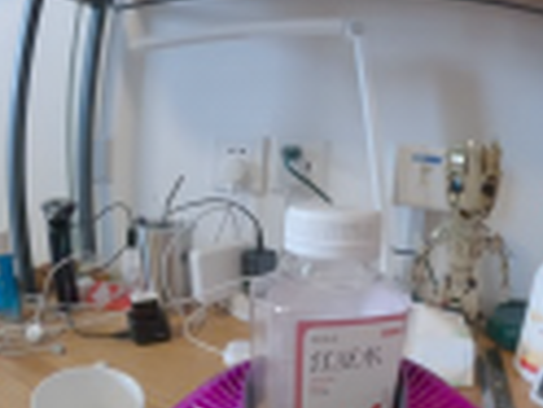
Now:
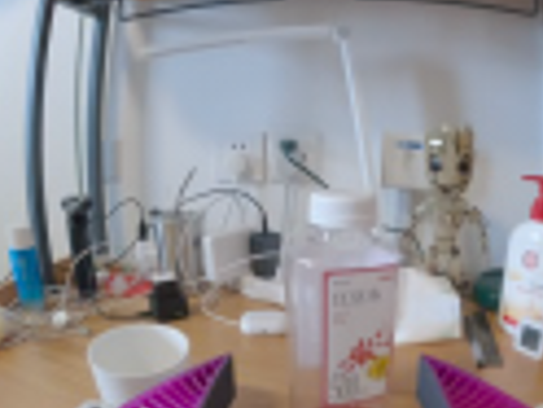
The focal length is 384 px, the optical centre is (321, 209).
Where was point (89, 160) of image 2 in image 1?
[79, 158]
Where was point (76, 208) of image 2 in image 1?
[57, 213]
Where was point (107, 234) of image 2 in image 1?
[94, 239]
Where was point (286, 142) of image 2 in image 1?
[290, 149]
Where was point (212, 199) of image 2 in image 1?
[205, 209]
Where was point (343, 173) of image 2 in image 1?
[351, 186]
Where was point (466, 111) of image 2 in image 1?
[491, 124]
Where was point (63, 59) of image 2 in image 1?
[60, 49]
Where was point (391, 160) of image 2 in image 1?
[406, 174]
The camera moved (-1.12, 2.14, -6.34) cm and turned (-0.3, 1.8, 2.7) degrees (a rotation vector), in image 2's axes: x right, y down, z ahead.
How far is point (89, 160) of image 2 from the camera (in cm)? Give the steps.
Match in image 1: (79, 158)
Lens distortion: too large to triangulate
Estimated depth ~ 61.4 cm
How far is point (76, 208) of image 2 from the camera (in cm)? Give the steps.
Match in image 1: (57, 213)
Lens distortion: too large to triangulate
Estimated depth ~ 46.8 cm
